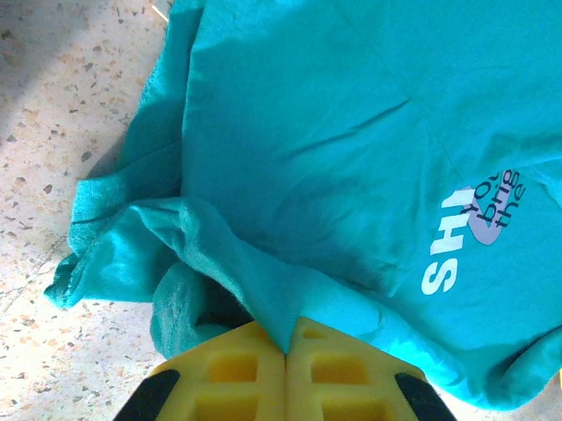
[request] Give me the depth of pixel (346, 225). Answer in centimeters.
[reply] 17.8 cm
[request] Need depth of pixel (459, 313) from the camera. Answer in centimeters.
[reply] 25.9 cm
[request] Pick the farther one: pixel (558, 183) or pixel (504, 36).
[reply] pixel (558, 183)
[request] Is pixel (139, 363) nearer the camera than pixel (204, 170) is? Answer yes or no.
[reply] no
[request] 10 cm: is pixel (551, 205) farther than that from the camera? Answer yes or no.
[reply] yes
